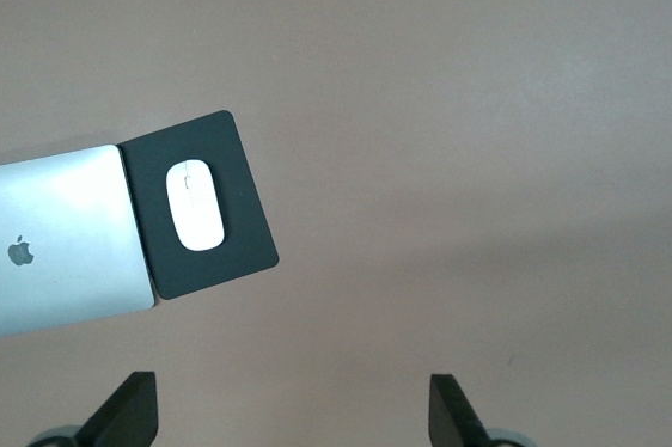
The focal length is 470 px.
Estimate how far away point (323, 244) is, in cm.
59.9
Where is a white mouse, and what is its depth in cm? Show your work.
Location: (194, 206)
Edges: (183, 162), (204, 250)
Apparent size = √((204 − 183)² + (250 − 162)²) = 90 px
Physical size ≈ 11.2 cm
Distance from the camera = focal length × physical size ÷ apparent size = 470 × 11.2 ÷ 90 = 58.5 cm
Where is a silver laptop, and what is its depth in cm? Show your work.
Location: (40, 250)
Edges: (15, 164), (46, 326)
Apparent size = √((46 − 15)² + (326 − 164)²) = 165 px
Physical size ≈ 20.6 cm
Distance from the camera = focal length × physical size ÷ apparent size = 470 × 20.6 ÷ 165 = 58.7 cm
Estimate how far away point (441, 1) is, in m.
0.57
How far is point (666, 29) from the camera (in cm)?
58.7
